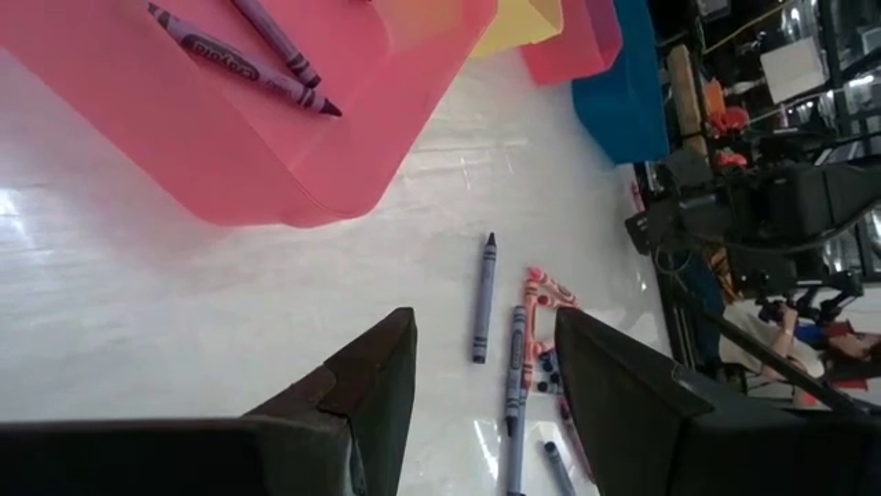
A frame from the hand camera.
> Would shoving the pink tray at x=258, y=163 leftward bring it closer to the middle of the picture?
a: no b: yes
a
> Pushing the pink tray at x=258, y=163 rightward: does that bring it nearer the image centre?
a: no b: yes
b
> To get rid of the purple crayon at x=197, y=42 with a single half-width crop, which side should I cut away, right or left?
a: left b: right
a
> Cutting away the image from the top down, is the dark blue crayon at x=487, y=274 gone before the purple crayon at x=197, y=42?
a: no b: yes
a
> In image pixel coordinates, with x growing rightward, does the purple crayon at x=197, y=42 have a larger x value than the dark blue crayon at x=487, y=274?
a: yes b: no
b
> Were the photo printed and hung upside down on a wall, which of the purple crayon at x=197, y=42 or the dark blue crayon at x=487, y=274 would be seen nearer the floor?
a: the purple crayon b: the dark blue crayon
a
